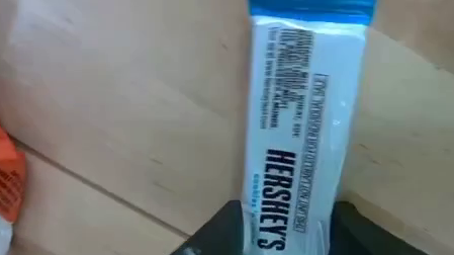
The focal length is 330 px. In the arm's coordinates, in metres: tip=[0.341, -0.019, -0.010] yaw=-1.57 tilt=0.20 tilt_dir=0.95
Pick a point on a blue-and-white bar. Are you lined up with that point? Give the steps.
Blue-and-white bar: pixel (295, 149)
Spot straight below the gripper: (289, 217)
Offset right in the picture ≈ 0.002 m
Offset up in the picture ≈ 0.026 m
Picture right, in the arm's axes = (cos(yaw), sin(yaw)) = (cos(-1.57), sin(-1.57)) = (0.001, -1.000)
Picture up, in the arm's axes = (-sin(yaw), cos(yaw)) = (1.000, 0.001)
Move = offset right * picture right + offset up * picture up = 0.002 * (0.001, -1.000) + 0.026 * (1.000, 0.001) = (0.026, -0.002) m
Goal = tip + move = (0.341, -0.019) + (0.026, -0.002) = (0.367, -0.021) m
Distance to move = sqrt(0.026^2 + (-0.002)^2) = 0.026 m
Lined up (within 0.02 m)? 0.026 >= 0.02, so no
